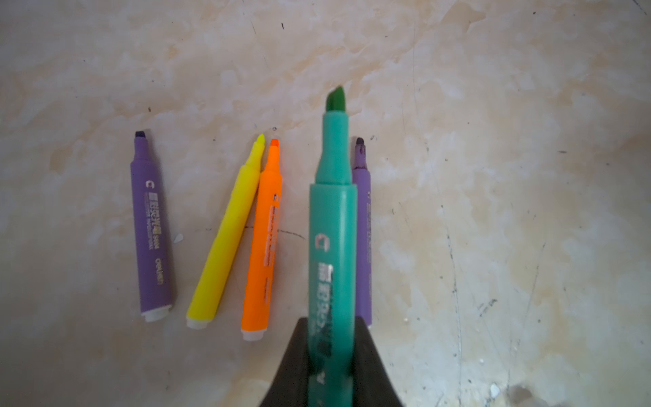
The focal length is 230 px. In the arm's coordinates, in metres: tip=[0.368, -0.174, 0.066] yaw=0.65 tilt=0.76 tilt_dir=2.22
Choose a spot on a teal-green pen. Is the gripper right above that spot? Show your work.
Teal-green pen: pixel (333, 191)
Going straight down, the gripper lands at: (329, 330)
Gap right in the image ~ 0.001 m
Gap up in the image ~ 0.042 m
Image right, in the arm's axes = (cos(yaw), sin(yaw)) = (cos(0.65), sin(0.65)) = (0.796, 0.605)
Image up, in the arm's axes = (-sin(yaw), cos(yaw)) = (-0.605, 0.796)
Move = gap right * image right + gap up * image up = 0.001 * (0.796, 0.605) + 0.042 * (-0.605, 0.796) = (-0.025, 0.034) m
Goal = tip + move = (0.368, -0.174) + (-0.025, 0.034) = (0.343, -0.140) m
Length of the move = sqrt((-0.025)**2 + 0.034**2) = 0.042 m
Lined up (within 0.02 m)? 0.042 >= 0.02, so no
